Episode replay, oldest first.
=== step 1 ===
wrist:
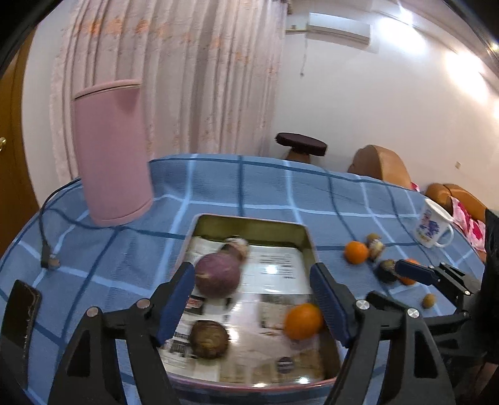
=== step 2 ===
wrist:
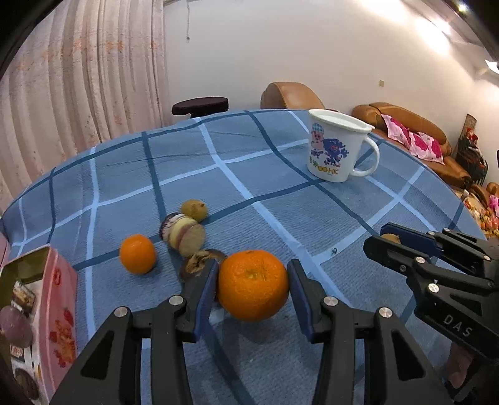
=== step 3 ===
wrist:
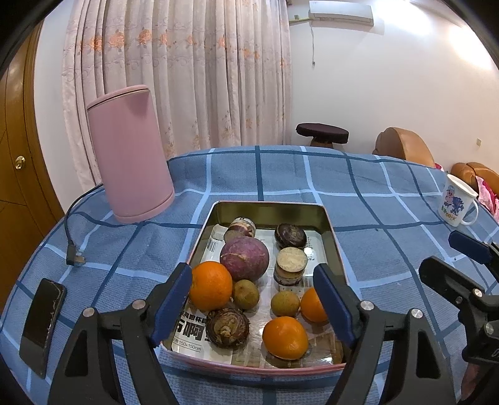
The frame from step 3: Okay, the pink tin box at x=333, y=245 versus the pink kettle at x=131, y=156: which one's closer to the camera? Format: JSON {"estimate": "pink tin box"}
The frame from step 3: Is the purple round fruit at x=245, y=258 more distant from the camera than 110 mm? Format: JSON {"estimate": true}
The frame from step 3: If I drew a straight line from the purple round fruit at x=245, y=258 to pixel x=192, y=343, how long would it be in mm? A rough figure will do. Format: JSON {"estimate_mm": 97}
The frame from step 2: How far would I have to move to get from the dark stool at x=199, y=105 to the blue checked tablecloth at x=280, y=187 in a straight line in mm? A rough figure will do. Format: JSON {"estimate_mm": 1825}
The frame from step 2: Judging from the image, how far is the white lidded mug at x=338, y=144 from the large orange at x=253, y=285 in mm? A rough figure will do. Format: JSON {"estimate_mm": 222}
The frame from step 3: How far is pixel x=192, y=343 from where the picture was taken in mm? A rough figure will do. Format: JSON {"estimate_mm": 140}
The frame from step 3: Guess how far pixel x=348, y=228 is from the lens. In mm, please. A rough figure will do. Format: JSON {"estimate_mm": 275}
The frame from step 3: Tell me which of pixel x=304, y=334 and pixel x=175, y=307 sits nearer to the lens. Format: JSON {"estimate": "pixel x=175, y=307"}
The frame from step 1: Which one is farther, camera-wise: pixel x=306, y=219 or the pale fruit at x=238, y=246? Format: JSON {"estimate": "pixel x=306, y=219"}
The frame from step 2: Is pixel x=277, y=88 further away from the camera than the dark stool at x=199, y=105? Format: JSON {"estimate": false}
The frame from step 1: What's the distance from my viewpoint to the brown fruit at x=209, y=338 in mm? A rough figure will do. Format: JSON {"estimate_mm": 136}
